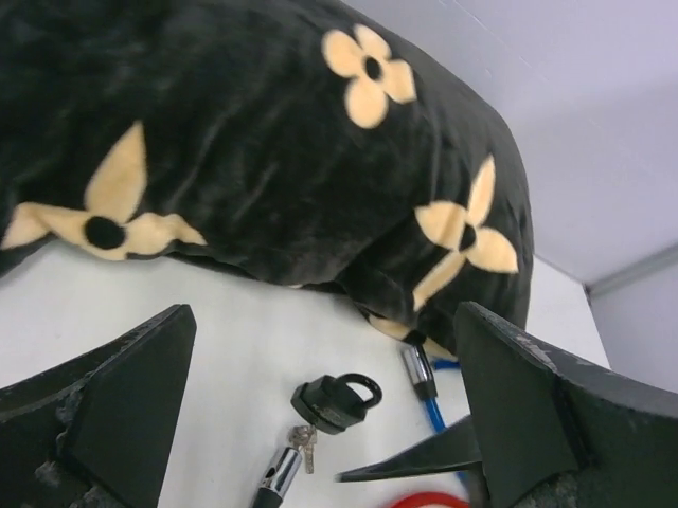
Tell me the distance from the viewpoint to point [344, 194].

40.0 centimeters.

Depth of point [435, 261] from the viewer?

46.7 centimeters.

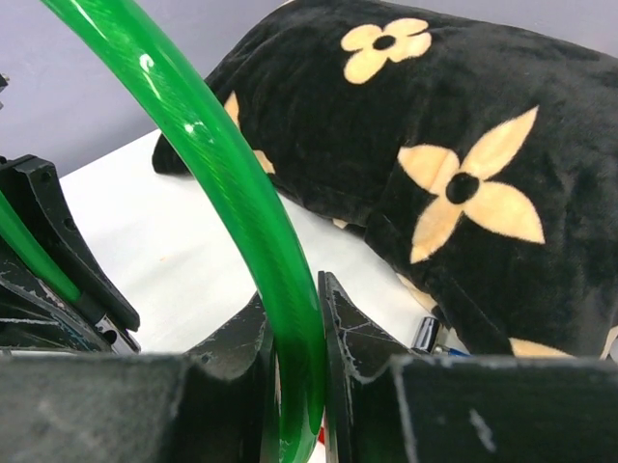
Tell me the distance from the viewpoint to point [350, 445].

6.3 centimeters.

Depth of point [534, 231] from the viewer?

35.0 centimeters.

